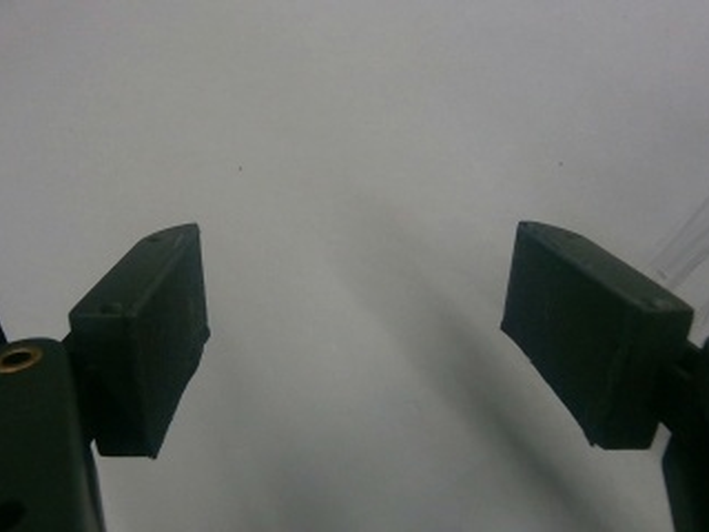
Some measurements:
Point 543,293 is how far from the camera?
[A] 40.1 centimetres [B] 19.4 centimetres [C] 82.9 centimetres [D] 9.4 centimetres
[D]
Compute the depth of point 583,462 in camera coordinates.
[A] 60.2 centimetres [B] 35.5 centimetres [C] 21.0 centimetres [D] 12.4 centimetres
[D]
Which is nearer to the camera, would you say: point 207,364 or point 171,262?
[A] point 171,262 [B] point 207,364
[A]
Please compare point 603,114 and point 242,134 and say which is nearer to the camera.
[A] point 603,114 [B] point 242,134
[A]
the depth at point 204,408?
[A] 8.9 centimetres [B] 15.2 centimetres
[B]
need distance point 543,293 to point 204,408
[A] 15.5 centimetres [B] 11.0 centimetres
[B]
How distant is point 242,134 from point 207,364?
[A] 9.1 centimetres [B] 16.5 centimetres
[A]
